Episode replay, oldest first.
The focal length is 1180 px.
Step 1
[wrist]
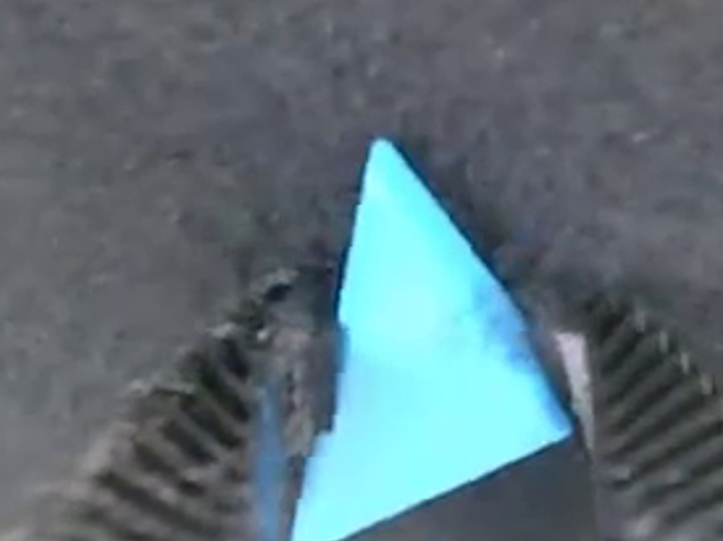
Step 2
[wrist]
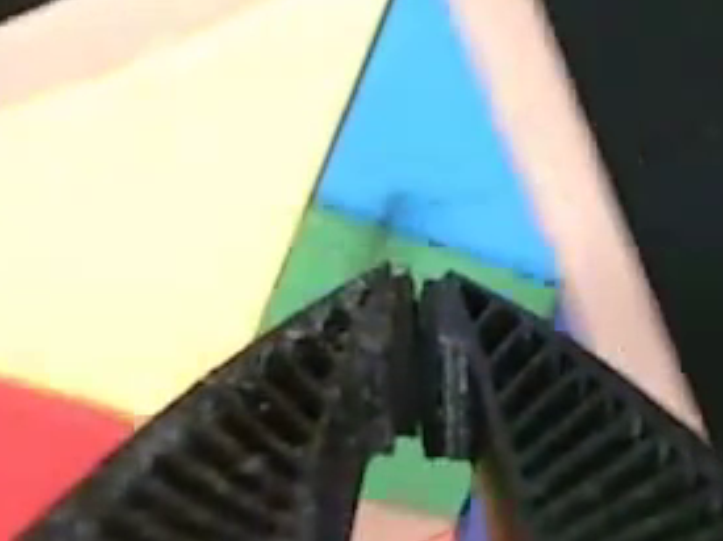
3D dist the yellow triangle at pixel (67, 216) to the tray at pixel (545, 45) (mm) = 63
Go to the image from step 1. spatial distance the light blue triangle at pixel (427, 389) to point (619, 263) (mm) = 22
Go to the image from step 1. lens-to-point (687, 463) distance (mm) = 94
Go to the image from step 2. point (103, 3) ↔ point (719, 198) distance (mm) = 82
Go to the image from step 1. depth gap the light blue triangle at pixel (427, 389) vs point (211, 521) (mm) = 21
